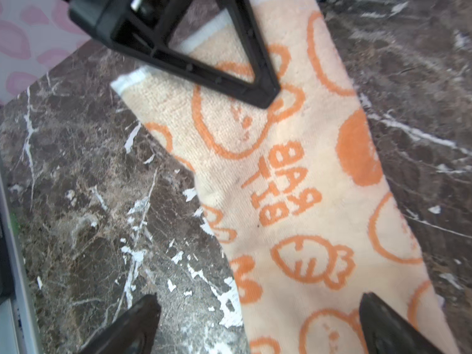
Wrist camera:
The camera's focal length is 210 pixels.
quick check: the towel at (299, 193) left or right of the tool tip Easy: right.
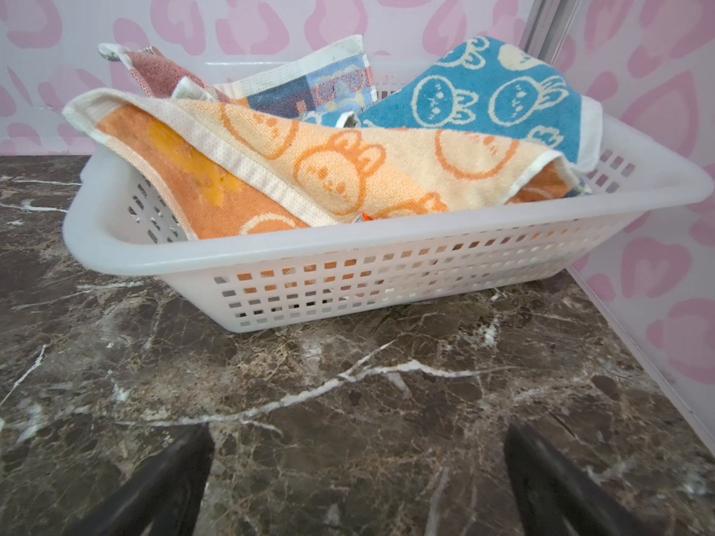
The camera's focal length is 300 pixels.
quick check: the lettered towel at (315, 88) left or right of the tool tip Easy: left.
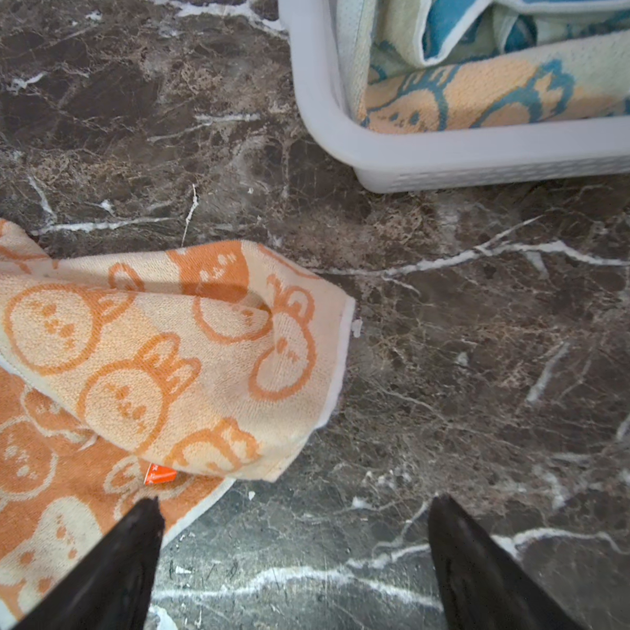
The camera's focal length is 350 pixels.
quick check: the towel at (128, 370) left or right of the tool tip Easy: left.
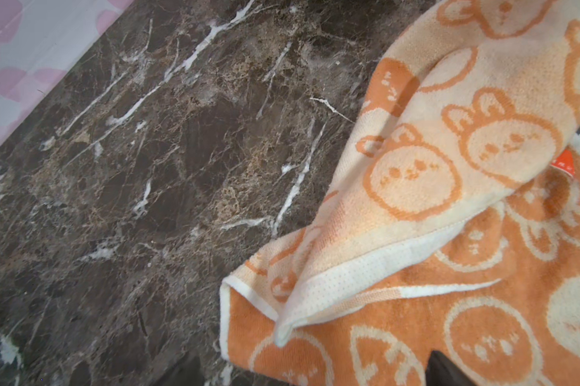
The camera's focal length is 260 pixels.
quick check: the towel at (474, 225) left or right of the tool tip Easy: right.
